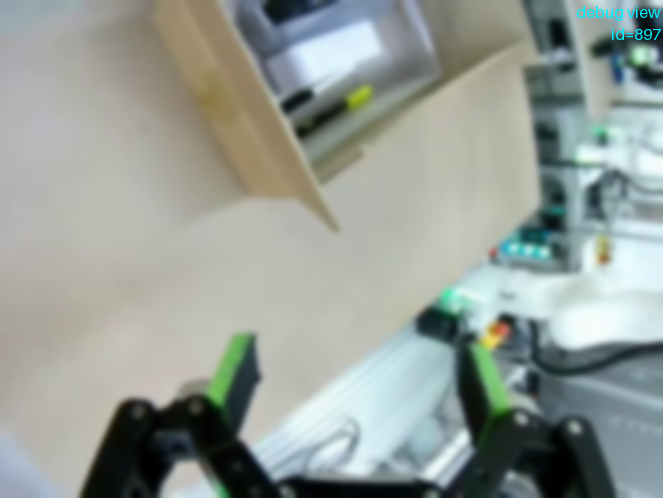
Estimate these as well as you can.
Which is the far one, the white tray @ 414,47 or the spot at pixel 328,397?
the spot at pixel 328,397
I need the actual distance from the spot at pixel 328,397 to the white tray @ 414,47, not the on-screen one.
68.4 cm
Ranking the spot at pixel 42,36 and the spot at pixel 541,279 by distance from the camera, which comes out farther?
the spot at pixel 541,279
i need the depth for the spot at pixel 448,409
104.3 cm
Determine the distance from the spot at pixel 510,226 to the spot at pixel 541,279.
14.7 cm
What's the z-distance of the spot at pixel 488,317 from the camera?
92.2 cm
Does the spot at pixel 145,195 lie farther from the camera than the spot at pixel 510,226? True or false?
false
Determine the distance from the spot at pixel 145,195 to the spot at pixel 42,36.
22.7 cm
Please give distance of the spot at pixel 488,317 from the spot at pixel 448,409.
33.2 cm
